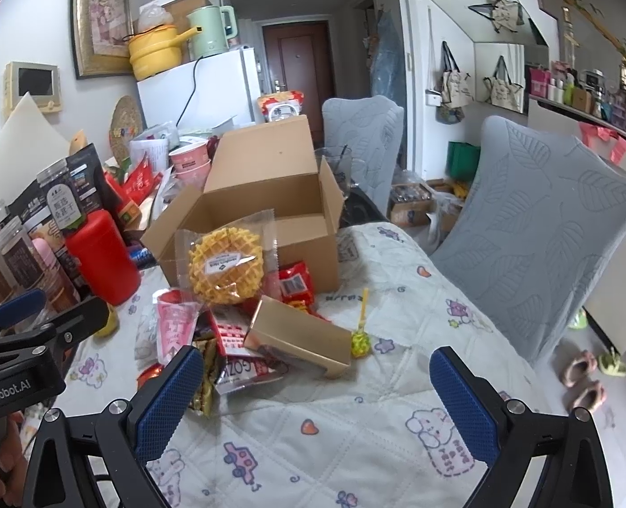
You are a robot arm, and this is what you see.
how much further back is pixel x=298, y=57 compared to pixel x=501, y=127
The depth offset of pixel x=298, y=57 relative to pixel x=501, y=127 is 2586 millimetres.
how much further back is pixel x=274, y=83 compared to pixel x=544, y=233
The depth offset of pixel x=274, y=83 relative to pixel x=544, y=233 is 2842 millimetres.
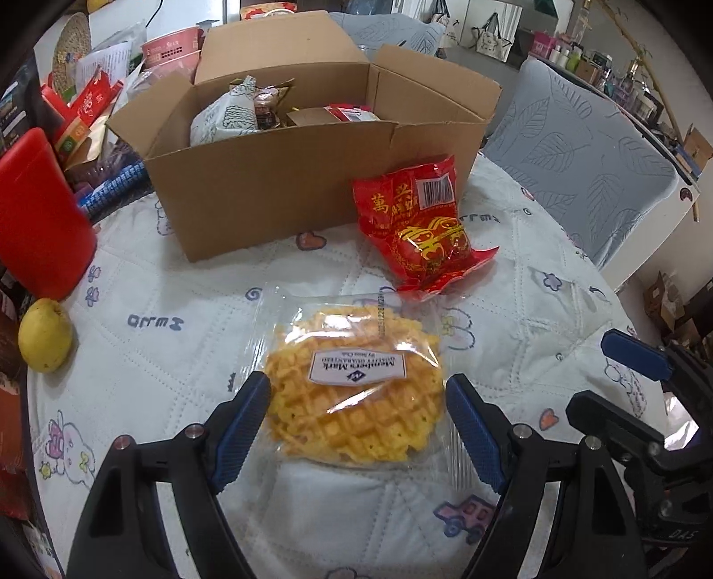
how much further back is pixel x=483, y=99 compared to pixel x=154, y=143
The depth offset of pixel x=483, y=99 relative to pixel x=154, y=143 is 42 millimetres.
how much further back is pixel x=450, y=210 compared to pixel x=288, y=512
The depth offset of pixel x=450, y=210 relative to pixel x=288, y=512 is 84 millimetres.
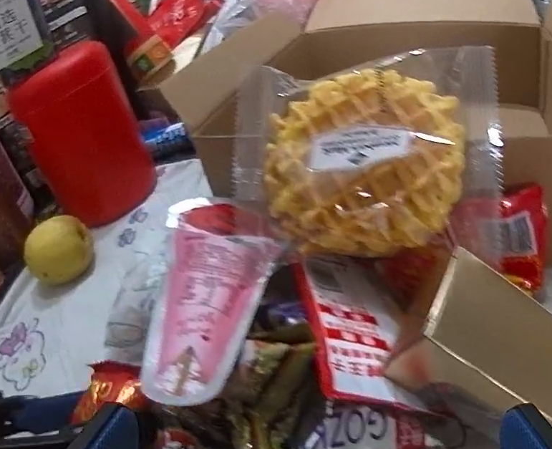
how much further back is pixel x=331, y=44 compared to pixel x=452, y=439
The depth offset of pixel x=331, y=44 relative to pixel x=452, y=439 is 254 millimetres.
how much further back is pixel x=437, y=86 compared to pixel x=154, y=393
The depth offset of pixel x=437, y=86 relative to pixel x=154, y=393 is 47 millimetres.
